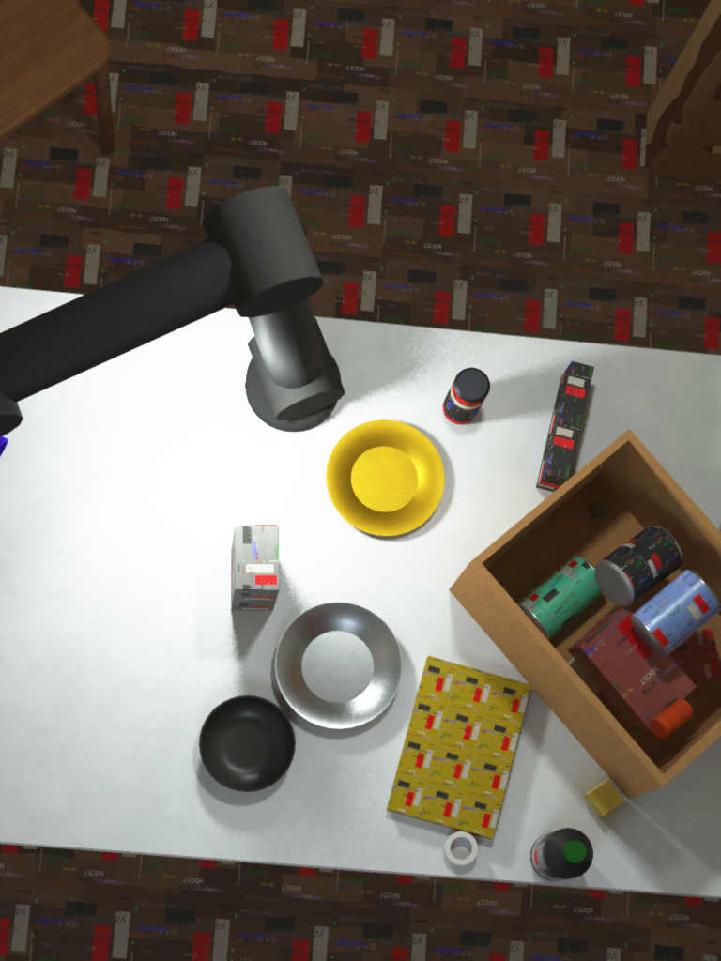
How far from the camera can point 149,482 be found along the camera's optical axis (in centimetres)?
301.5

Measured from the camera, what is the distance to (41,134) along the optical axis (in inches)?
161.14

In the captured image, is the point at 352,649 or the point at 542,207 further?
the point at 542,207

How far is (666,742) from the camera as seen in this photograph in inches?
117.88

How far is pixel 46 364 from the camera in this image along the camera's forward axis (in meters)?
2.38

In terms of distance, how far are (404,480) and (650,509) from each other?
366 mm

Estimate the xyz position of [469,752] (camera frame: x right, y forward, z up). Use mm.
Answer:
(158, 2949, -392)

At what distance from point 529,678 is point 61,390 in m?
0.81

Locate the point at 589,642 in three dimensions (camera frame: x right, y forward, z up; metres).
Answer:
(0.320, 2.864, -0.227)

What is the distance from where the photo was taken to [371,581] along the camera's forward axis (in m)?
3.01

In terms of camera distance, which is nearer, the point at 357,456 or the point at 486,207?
the point at 357,456

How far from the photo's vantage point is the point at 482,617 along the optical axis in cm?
296.1

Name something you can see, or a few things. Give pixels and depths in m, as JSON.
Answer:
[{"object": "can", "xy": [638, 565], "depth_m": 2.853}, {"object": "plate", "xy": [338, 665], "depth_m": 2.975}]

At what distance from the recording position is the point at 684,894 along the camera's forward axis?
9.681 ft

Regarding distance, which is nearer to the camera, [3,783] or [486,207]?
[3,783]

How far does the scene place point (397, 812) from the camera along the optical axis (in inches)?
115.66

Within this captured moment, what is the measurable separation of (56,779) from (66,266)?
142.1 cm

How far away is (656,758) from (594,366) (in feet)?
1.97
